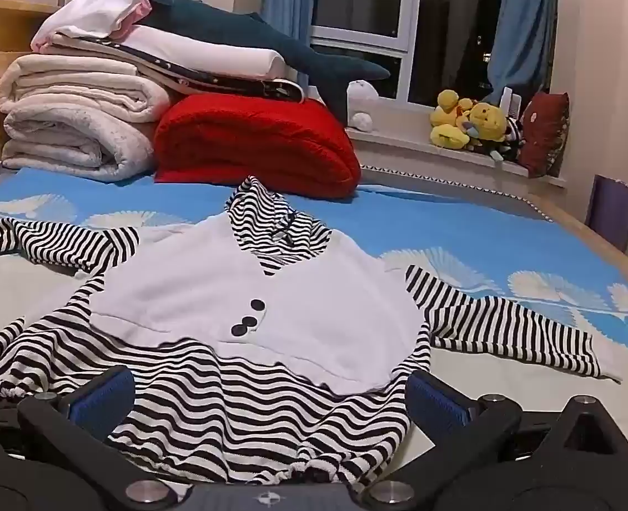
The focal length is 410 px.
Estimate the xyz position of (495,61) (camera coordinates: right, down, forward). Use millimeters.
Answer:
(1001, -1041, 1916)

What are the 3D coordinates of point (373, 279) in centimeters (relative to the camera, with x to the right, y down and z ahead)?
(9.8, 3.8, 67.2)

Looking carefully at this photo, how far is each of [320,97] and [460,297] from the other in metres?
0.891

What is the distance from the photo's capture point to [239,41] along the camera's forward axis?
1.169 meters

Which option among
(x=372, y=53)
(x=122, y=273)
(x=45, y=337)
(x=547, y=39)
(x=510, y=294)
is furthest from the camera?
(x=372, y=53)

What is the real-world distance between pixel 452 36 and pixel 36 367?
2.567m

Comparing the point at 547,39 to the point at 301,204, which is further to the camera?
the point at 547,39

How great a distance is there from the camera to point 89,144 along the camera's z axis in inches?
41.79

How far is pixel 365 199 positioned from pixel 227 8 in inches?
38.35

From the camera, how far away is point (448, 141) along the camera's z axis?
157.5 centimetres

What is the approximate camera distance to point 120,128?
1.058 metres

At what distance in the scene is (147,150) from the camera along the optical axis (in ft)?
3.693

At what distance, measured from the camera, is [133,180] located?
3.689ft

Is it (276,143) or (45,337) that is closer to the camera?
(45,337)

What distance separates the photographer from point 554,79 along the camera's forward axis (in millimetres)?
1604

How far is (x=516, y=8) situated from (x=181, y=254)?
7.335 feet

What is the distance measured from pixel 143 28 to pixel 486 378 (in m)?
1.330

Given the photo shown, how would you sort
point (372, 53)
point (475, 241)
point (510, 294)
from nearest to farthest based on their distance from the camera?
point (510, 294), point (475, 241), point (372, 53)

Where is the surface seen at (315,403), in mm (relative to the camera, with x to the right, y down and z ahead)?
(3, 149, 401)

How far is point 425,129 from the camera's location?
7.300ft

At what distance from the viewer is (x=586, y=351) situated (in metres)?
0.559

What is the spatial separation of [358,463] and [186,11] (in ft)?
4.475

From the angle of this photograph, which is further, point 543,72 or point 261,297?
point 543,72
